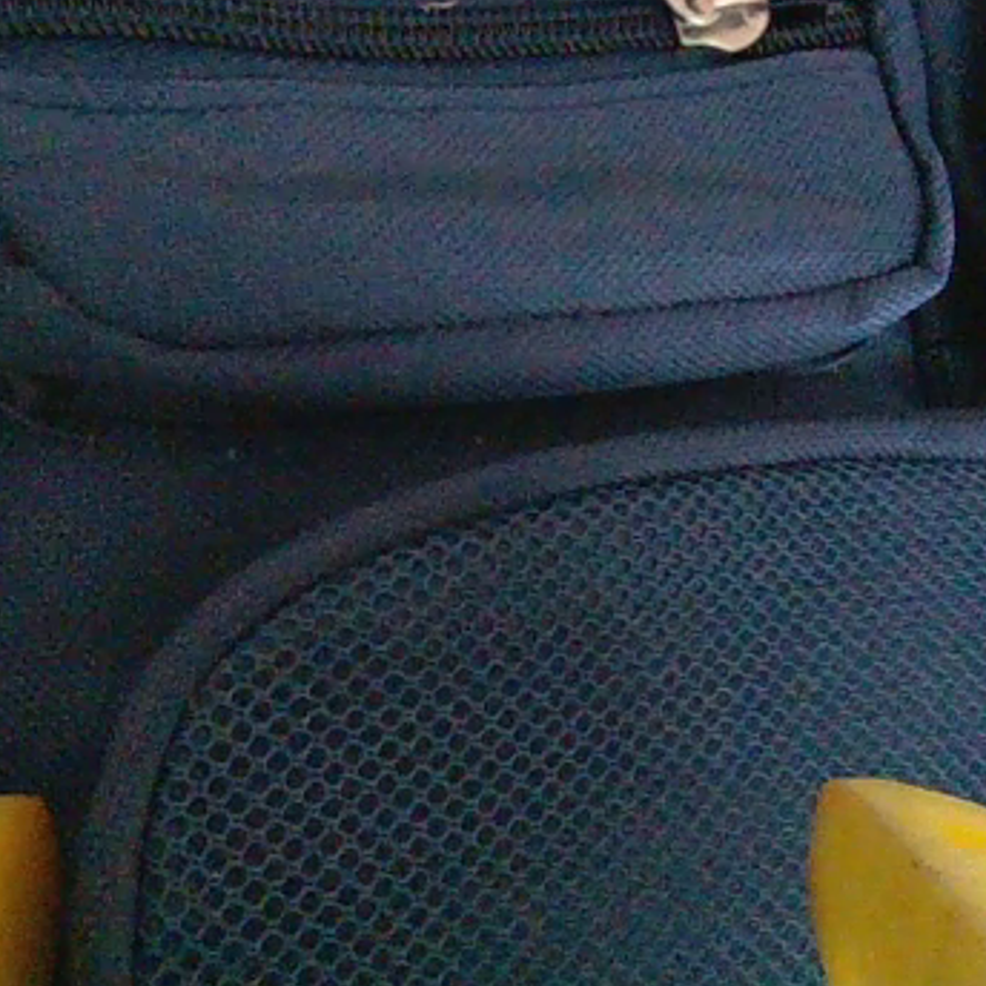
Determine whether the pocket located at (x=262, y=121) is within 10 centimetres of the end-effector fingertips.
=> Yes
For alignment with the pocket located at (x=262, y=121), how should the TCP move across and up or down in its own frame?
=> Left by 1.8 centimetres, up by 5.1 centimetres
